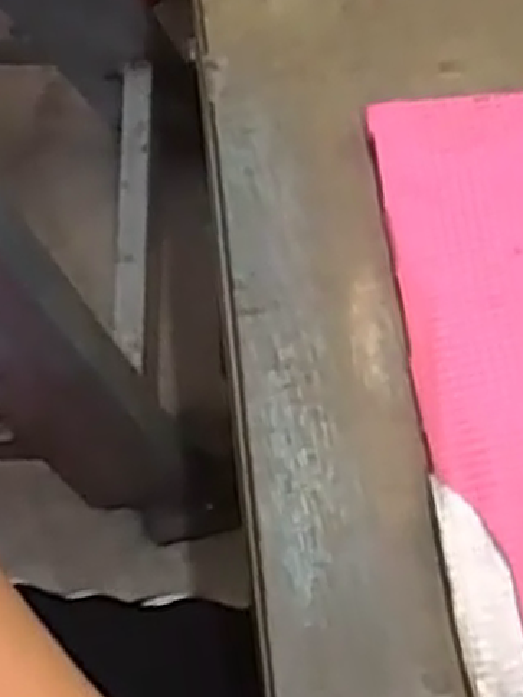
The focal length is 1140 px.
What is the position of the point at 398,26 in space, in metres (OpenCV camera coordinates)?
(0.055, -0.129, 0.445)

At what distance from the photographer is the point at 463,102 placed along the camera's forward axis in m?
0.421

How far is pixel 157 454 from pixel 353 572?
0.607 m

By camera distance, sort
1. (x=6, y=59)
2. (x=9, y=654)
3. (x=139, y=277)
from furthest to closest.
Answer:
(x=6, y=59) > (x=139, y=277) > (x=9, y=654)

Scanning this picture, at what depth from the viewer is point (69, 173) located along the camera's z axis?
1.172 meters

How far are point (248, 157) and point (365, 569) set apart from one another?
15.5 cm

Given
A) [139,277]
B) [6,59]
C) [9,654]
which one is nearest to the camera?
[9,654]

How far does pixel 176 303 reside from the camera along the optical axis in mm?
1028

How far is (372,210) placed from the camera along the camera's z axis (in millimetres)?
417

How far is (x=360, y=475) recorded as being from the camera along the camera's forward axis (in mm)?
394

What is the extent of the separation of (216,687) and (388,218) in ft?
1.049

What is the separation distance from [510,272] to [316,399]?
0.083m

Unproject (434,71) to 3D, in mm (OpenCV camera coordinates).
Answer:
(69, -109, 440)

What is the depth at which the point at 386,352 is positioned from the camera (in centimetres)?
40.5

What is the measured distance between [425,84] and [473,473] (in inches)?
6.05

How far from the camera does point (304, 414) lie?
0.398 m

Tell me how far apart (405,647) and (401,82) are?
0.670ft

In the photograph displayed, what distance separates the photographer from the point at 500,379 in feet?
1.287

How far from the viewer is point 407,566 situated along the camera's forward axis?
0.384m

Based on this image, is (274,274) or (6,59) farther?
(6,59)

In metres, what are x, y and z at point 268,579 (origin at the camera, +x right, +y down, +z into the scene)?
(0.003, 0.073, 0.382)

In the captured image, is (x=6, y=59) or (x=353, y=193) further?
(x=6, y=59)

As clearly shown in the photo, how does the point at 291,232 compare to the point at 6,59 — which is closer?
the point at 291,232
